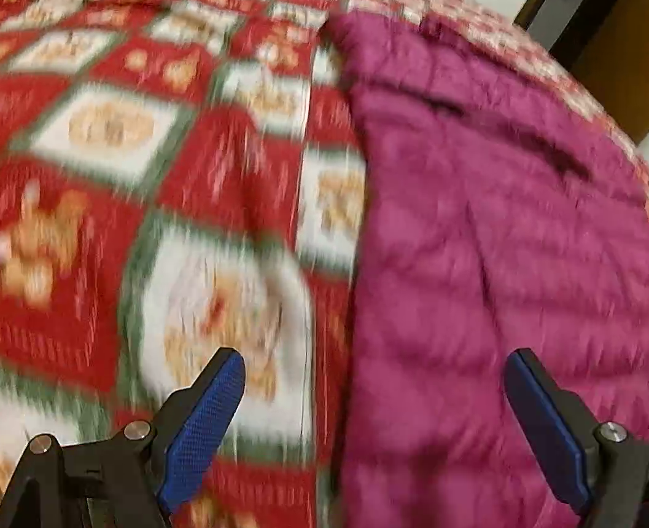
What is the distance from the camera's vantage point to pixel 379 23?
0.362 meters

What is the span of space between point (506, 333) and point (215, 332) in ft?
0.464

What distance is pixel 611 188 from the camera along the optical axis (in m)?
0.357

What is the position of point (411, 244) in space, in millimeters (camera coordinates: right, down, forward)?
(45, -10, 194)

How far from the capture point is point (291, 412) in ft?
0.467

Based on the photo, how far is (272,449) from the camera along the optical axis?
0.431 feet

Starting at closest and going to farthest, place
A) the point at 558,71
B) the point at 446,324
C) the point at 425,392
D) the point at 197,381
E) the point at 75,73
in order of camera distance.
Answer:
the point at 197,381 < the point at 425,392 < the point at 446,324 < the point at 75,73 < the point at 558,71

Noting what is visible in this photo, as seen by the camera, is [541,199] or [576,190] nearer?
[541,199]

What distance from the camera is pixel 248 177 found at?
195 mm

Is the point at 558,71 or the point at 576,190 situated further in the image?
the point at 558,71

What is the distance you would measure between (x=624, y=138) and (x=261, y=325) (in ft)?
3.192

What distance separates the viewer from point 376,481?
121 mm

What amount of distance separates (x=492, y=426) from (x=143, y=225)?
0.177 meters

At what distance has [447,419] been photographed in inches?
5.44

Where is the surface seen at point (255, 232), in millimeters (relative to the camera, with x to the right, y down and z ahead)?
(-34, -15, 181)

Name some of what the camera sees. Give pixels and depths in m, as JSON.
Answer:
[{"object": "purple quilted jacket", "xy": [492, 256], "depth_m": 0.207}, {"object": "wide bed", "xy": [81, 170], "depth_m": 0.158}]

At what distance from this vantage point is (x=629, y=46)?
5.525 feet

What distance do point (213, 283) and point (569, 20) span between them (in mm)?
4902
